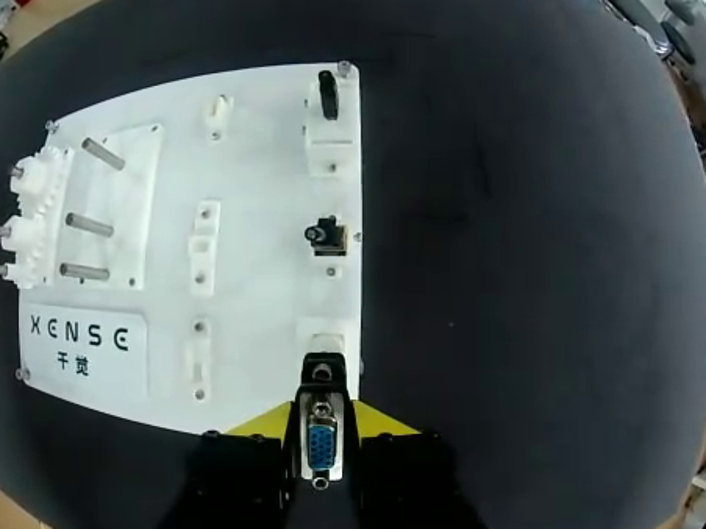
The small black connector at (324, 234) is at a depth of 16.1 cm.
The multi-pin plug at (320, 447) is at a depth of 9.4 cm.
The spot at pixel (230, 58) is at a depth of 21.6 cm.
